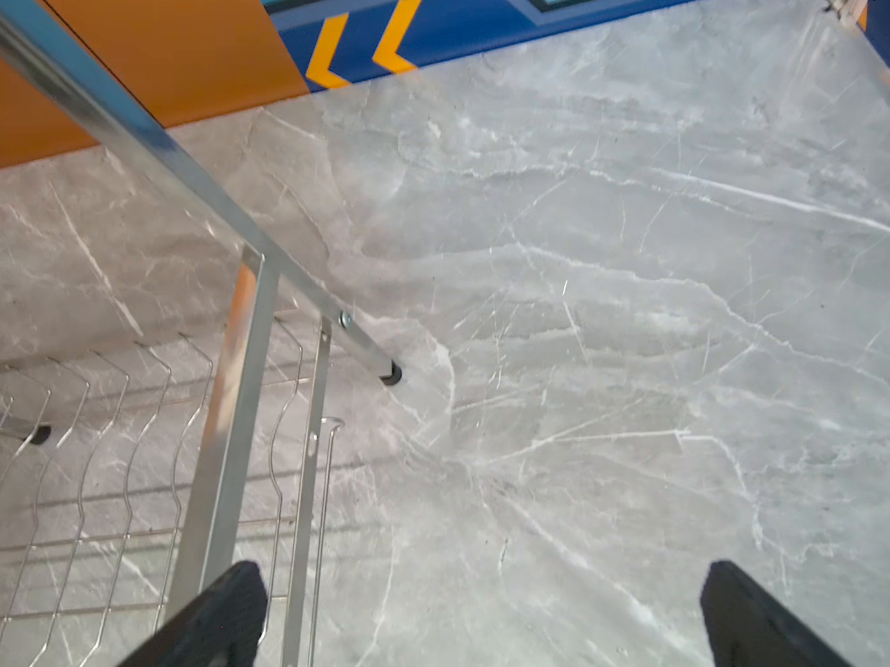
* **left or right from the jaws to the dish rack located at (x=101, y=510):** Left.
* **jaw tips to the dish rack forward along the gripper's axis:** 174 mm.
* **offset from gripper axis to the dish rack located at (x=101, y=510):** Left 296 mm, down 167 mm.
